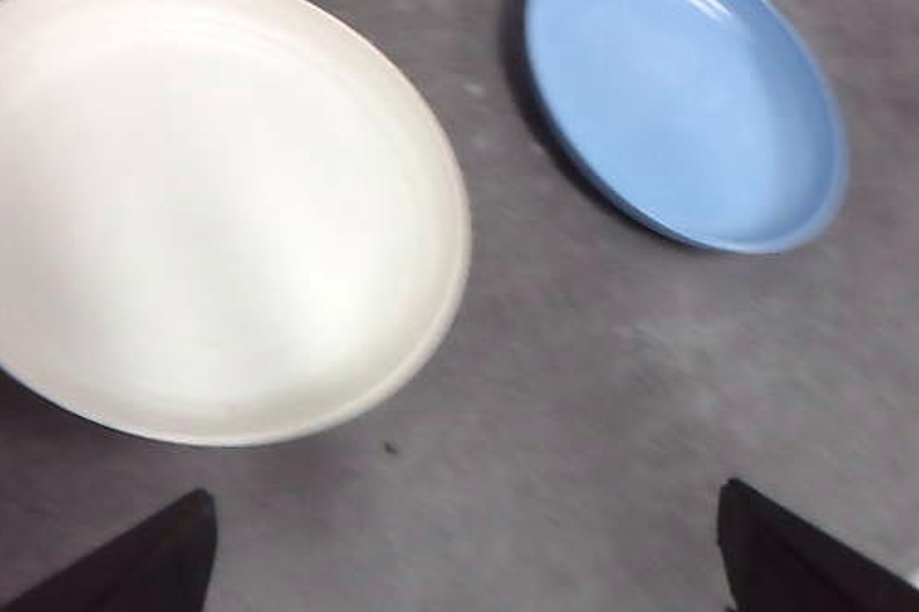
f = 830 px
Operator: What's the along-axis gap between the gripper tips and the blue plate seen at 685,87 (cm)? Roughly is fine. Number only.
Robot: 39
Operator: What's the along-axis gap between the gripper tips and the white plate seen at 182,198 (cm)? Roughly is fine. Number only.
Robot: 22
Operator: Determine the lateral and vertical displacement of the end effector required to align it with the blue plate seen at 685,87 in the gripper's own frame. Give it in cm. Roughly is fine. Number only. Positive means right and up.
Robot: (+12, +2)
